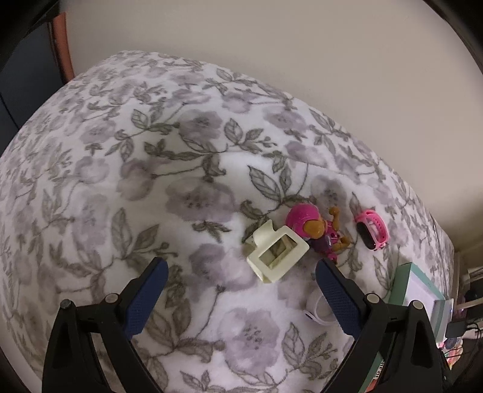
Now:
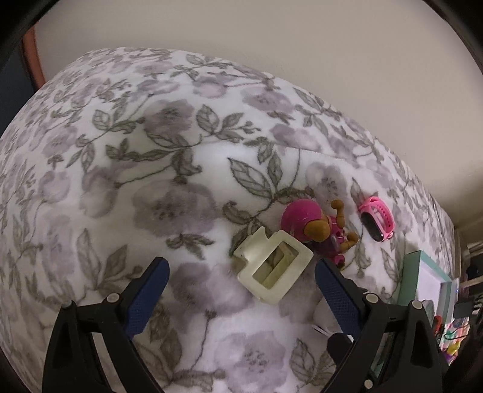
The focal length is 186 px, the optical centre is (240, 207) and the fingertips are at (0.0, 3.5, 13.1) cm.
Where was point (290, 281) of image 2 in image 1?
[287, 266]
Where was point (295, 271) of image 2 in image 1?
[292, 258]
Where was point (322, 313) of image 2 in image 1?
[314, 301]
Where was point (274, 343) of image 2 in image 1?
[270, 323]
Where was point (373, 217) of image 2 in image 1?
[368, 227]
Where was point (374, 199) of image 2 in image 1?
[370, 212]
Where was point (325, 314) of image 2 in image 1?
[317, 302]
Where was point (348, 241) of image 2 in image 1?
[341, 243]
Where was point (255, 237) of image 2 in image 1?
[263, 228]
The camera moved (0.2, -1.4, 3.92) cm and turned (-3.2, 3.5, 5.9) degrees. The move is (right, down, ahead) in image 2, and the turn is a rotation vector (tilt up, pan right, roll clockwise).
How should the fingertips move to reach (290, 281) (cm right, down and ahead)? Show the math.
Match in image 1: (287, 266)
Lens distortion: too large to triangulate
Depth ~ 12.2 cm
Right of the camera ~ 3.5 cm
Down from the camera ~ 5.3 cm
Offset = (right, down, depth) - fingertips = (3.5, 5.3, 12.2) - (0.0, 3.5, 13.1) = (3.5, 1.8, -0.9) cm
If I closed now, would that point be between the fingertips? maybe
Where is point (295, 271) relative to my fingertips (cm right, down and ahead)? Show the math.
Match in image 1: (292, 258)
Lens distortion: small
Without the rotation = (292, 258) rotated by (3.2, -3.5, -5.9) degrees = (284, 241)
Parallax in y = 241 - 271 = -30 px
Pixels from centre = 241 - 207 = 34 px
Depth = (focal length * move down - pixels from centre * move ahead) / parallax = (186 * (-1.4) - 34 * 3.92) / (-30) = (-260.4 - 133.28) / (-30) = -393.68 / (-30) = 13.1 cm
Right of the camera ~ 4.1 cm
Down from the camera ~ 4.8 cm
Offset = (right, down, depth) - fingertips = (4.1, 4.8, 13.1) - (0.0, 3.5, 13.1) = (4.1, 1.3, 0.0) cm
If I closed now, would that point be between the fingertips? maybe
